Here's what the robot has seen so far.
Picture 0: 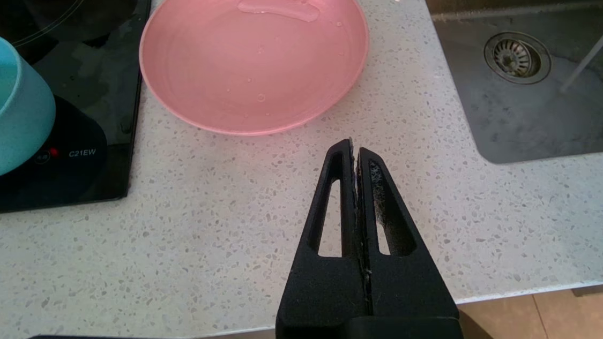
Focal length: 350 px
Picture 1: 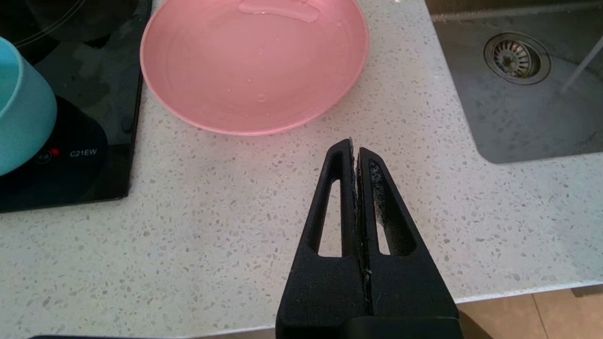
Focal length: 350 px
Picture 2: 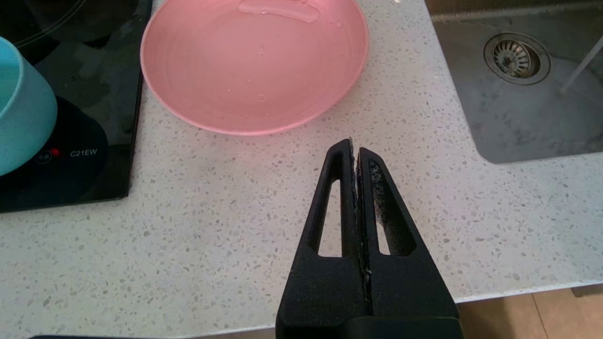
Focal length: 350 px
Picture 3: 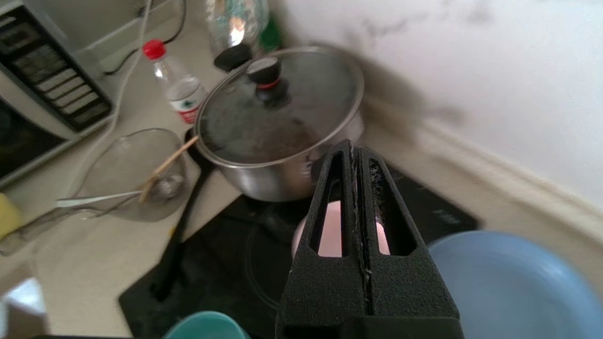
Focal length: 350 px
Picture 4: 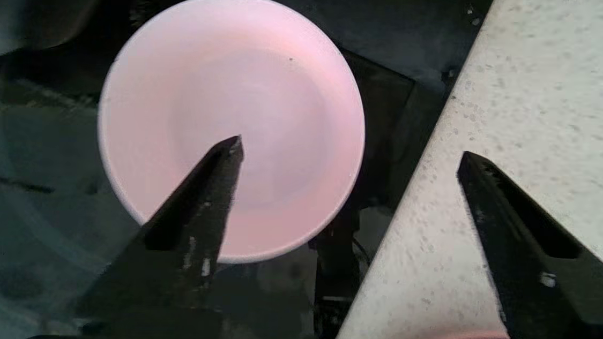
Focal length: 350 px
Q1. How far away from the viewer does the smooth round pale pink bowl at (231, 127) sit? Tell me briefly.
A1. Around 20.3 centimeters.

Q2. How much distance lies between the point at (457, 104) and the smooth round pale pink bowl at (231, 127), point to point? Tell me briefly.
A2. Roughly 14.0 centimeters in a straight line.

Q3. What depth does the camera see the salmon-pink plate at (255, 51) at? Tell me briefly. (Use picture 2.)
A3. 35.0 centimeters, roughly.

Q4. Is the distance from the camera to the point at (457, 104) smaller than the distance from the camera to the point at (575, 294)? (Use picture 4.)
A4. No

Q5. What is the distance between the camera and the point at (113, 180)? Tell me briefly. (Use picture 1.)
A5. I'd estimate 28.6 centimeters.

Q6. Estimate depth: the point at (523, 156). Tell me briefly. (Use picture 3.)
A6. I'd estimate 43.6 centimeters.

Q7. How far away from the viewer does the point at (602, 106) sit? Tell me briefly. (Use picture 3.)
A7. Looks like 32.1 centimeters.

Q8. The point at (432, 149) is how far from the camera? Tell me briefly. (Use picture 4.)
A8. Its depth is about 21.7 centimeters.

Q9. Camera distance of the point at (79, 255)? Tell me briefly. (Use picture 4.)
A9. 22.2 centimeters from the camera.

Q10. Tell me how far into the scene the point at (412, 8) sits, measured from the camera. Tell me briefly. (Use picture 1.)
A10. I'd estimate 36.7 centimeters.

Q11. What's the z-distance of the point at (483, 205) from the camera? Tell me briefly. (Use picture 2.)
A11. Roughly 26.7 centimeters.

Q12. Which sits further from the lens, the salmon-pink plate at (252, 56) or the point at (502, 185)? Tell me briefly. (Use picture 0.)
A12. the salmon-pink plate at (252, 56)

